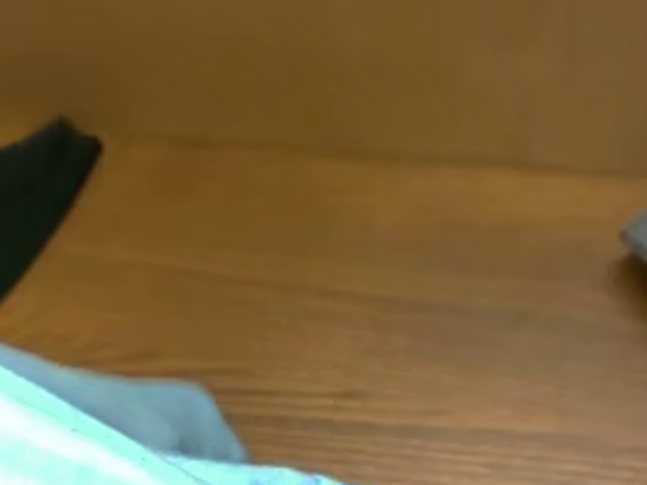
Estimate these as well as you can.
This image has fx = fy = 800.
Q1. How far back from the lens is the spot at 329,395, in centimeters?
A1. around 63.0 centimeters

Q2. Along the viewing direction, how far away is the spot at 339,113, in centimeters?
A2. around 74.4 centimeters

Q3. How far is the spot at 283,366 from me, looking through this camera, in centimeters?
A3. around 65.2 centimeters

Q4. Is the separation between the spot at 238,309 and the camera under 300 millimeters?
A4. no

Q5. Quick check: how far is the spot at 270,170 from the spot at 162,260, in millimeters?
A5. around 143 millimeters

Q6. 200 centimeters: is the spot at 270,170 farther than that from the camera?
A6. no

